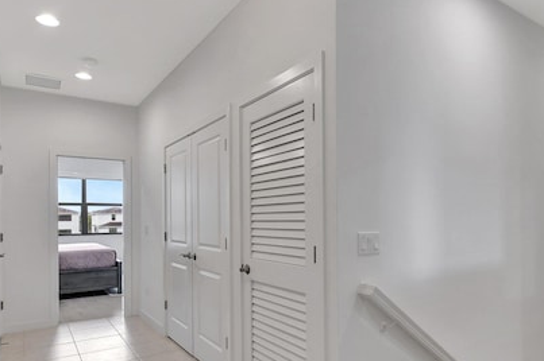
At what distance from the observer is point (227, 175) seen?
2.89 meters

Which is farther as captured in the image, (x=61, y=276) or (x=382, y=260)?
(x=61, y=276)

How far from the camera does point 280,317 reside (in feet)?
7.50

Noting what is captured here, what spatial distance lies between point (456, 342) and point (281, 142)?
1.66m

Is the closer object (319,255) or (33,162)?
(319,255)

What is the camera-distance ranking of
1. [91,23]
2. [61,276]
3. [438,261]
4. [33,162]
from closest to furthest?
[438,261] < [91,23] < [33,162] < [61,276]

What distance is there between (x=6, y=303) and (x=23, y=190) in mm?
1305

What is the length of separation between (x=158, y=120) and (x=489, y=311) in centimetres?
374

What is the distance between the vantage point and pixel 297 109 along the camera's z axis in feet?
7.23

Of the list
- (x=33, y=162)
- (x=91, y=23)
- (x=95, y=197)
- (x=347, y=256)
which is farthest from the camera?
(x=95, y=197)

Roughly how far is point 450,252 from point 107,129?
4442mm

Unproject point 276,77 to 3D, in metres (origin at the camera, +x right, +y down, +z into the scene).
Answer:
(0.03, -0.61, 2.37)

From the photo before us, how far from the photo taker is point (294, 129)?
2.22 metres

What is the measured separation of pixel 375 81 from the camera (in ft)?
6.78

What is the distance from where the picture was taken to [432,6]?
2.37 m

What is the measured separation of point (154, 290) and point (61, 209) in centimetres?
554

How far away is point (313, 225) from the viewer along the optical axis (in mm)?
2004

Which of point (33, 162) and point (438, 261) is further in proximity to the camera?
point (33, 162)

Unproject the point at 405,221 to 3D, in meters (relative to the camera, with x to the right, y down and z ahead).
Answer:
(0.75, 0.23, 2.12)

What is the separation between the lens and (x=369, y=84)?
2.04 metres

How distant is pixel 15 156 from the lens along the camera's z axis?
15.1ft

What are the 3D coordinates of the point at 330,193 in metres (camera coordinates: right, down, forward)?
(0.29, 0.07, 1.92)

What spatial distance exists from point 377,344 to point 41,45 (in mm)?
3666
